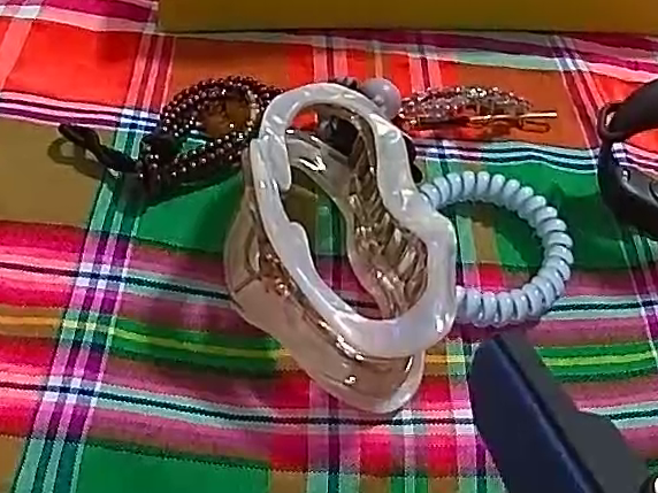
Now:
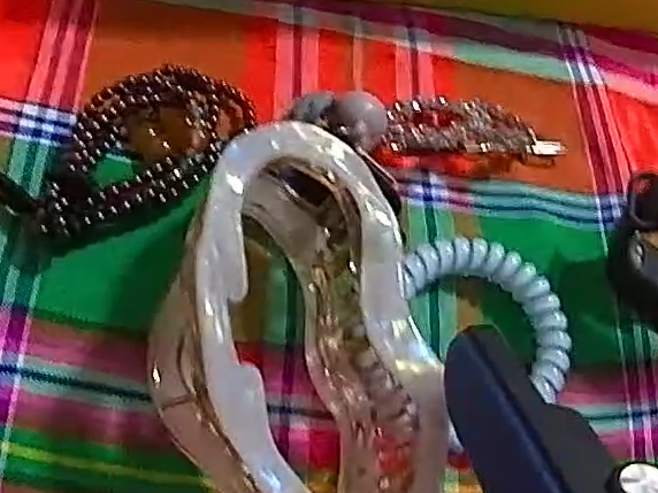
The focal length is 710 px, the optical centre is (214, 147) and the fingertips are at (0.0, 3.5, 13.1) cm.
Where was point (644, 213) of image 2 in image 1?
[617, 125]
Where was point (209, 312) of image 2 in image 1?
[263, 190]
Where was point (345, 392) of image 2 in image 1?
[380, 277]
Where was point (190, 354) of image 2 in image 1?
[254, 242]
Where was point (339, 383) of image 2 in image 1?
[375, 270]
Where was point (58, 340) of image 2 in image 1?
[153, 258]
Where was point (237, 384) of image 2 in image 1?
[288, 234]
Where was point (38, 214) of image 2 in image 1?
[137, 167]
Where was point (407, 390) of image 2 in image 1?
[418, 235]
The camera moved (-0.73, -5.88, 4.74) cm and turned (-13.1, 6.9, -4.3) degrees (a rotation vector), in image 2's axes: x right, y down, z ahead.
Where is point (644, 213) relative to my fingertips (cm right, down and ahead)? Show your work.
Same point in image 1: (617, 125)
Lens distortion: significant, but it mostly cancels in the depth
With the camera's turn undone = (617, 125) rotated by (13.1, -6.9, 4.3) degrees = (526, -9)
Disparity in y = -9 - 213 = -222 px
Pixels from centre = -9 - 147 = -156 px
Depth = (focal length * move down - pixels from centre * move ahead) / disparity = (710 * (-5.88) - (-156) * 4.74) / (-222) = (-4174.8 - (-739.44)) / (-222) = -3435.36 / (-222) = 15.5 cm
Right of the camera ~ 10.9 cm
Down from the camera ~ 1.7 cm
From the fingertips = (right, down, depth) - fingertips = (10.9, 1.7, 15.5) - (0.0, 3.5, 13.1) = (10.9, -1.8, 2.4) cm
Between the fingers? no
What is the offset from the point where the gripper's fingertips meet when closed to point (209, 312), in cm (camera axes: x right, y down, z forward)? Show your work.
Same point in image 1: (263, 190)
Lens distortion: small
With the camera's turn undone = (263, 190) rotated by (13.1, -6.9, 4.3) degrees = (180, 27)
Disparity in y = 27 - 312 = -285 px
Pixels from centre = 27 - 147 = -120 px
Depth = (focal length * move down - pixels from centre * move ahead) / disparity = (710 * (-5.88) - (-120) * 4.74) / (-285) = (-4174.8 - (-568.8)) / (-285) = -3606 / (-285) = 12.7 cm
Right of the camera = (x - centre x) * depth / focal length = (209 - 214) * 12.7 / 710 = -0.1 cm
Down from the camera = (y - centre y) * depth / focal length = (312 - 147) * 12.7 / 710 = 3.0 cm
From the fingertips = (right, down, depth) - fingertips = (-0.1, 3.0, 12.7) - (0.0, 3.5, 13.1) = (-0.1, -0.5, -0.4) cm
Between the fingers? yes
